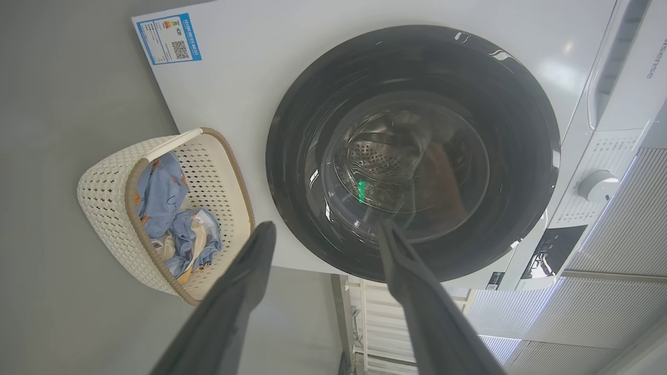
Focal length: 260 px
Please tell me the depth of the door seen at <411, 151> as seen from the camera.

0.484 m

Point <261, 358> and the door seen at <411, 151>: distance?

0.898 m

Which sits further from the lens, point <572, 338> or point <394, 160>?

point <572, 338>

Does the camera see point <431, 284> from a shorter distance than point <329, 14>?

yes

